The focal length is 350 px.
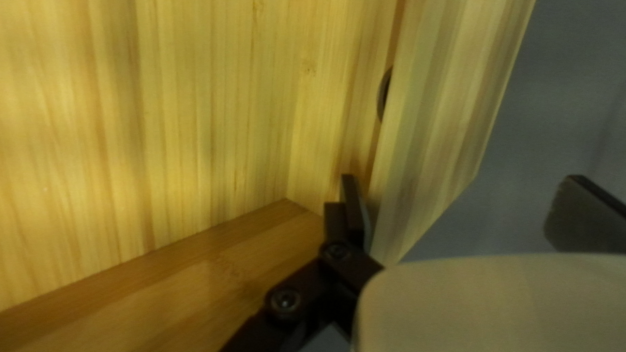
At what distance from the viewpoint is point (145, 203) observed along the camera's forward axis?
141 millimetres

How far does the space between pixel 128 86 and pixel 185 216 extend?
0.198 ft

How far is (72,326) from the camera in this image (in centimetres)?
11.2

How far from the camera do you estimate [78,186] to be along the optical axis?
0.398 ft

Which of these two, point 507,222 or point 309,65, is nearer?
point 309,65

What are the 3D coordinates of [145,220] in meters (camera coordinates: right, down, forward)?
(-0.069, 0.018, 0.143)

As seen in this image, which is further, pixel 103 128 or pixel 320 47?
pixel 320 47

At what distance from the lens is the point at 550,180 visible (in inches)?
13.81

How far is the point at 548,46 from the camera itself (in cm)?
32.7

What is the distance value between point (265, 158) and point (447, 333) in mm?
132

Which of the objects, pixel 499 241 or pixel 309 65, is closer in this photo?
pixel 309 65

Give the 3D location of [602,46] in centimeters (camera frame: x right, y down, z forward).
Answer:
(25.6, -11.5, 30.8)

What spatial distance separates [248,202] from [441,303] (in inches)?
5.00

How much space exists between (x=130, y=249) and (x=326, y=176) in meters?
0.096

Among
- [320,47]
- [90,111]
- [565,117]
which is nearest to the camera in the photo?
[90,111]

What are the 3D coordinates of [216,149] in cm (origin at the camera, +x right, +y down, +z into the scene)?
(-4.4, -1.2, 15.9)

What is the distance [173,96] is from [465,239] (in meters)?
0.370

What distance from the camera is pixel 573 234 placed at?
5.43 inches

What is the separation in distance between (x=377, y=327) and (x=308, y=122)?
0.130 m

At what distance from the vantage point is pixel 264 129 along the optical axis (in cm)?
17.5

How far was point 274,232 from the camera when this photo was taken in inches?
6.74

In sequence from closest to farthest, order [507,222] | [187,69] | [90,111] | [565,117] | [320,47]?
[90,111]
[187,69]
[320,47]
[565,117]
[507,222]

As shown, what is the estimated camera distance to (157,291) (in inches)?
5.09
